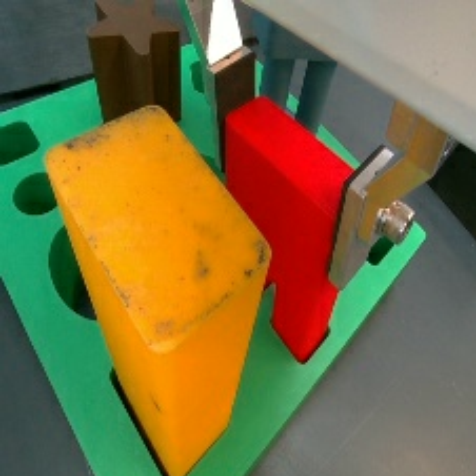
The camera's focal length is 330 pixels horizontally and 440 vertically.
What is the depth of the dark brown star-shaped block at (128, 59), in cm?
19.6
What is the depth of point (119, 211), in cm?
7.3
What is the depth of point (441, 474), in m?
0.22
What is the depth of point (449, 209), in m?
0.34
